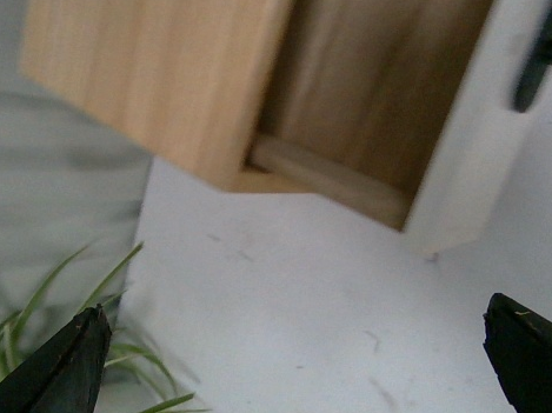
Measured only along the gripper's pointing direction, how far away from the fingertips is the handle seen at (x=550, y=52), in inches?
3.7 in
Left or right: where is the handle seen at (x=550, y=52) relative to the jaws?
right
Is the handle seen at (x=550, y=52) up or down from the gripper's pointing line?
up
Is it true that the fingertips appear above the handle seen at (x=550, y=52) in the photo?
no
